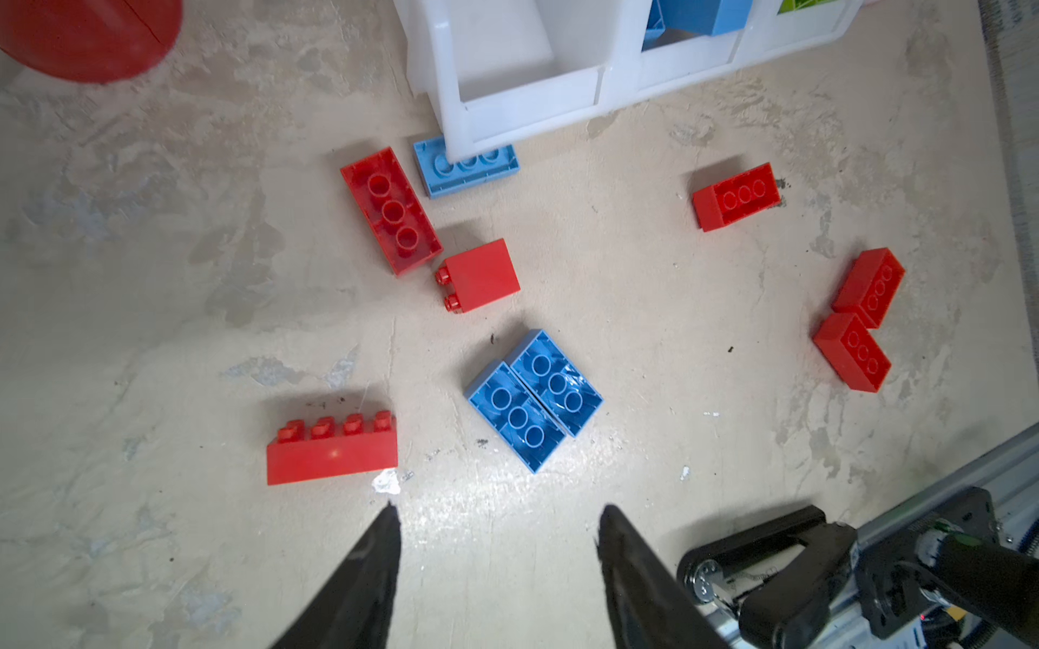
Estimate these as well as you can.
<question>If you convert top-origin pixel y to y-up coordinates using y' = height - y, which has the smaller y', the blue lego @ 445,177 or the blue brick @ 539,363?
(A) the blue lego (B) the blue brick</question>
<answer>(B)</answer>
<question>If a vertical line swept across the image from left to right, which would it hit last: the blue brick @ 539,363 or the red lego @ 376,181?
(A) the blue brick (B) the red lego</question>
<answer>(A)</answer>
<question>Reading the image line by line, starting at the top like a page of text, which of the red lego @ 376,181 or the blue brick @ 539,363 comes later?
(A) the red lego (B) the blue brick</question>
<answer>(B)</answer>
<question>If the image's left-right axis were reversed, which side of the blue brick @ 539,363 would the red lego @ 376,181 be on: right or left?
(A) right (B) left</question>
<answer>(A)</answer>
